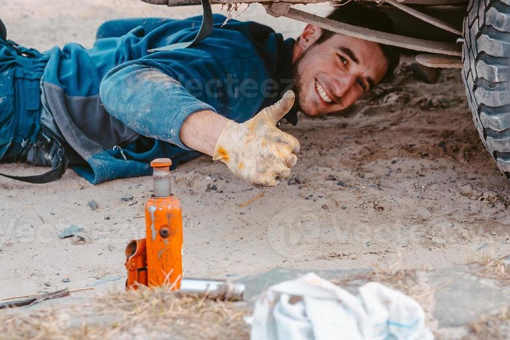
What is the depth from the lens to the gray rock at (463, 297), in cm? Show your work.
Opposite edges: (433, 297), (509, 297)
Real size across the line of sight ≈ 18.7 cm
Apparent size = 509 - 433 = 76 px
Focal length ≈ 880 px
Depth = focal length × real size / apparent size = 880 × 18.7 / 76 = 216.5 cm
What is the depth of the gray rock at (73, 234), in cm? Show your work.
Opposite edges: (58, 236), (89, 236)
Real size across the line of sight ≈ 10.5 cm
Apparent size = 89 - 58 = 31 px
Depth = focal length × real size / apparent size = 880 × 10.5 / 31 = 298.1 cm
